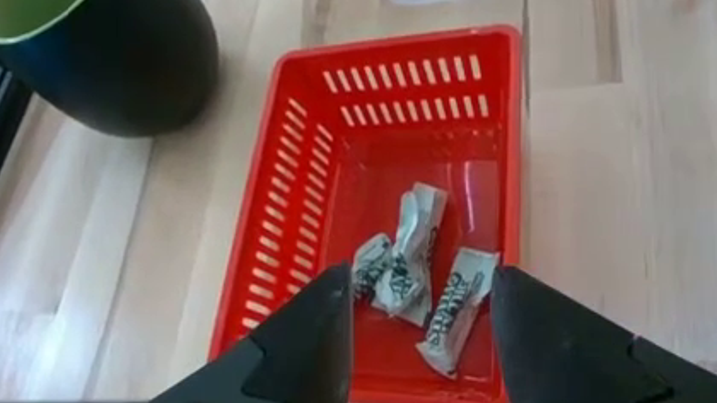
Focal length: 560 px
To slide the packet seen at (473, 265) horizontally in the image until it touches the dark green cup, which way does the packet seen at (473, 265) move, right or left?
Answer: left
If the dark green cup had been mistakenly moved to exactly where the packet seen at (473, 265) is, which way would it need to go back in the image, right or left?
Answer: left
Scanning this photo from top to bottom, which of the dark green cup or the packet seen at (473, 265) do you reach last?
Answer: the packet
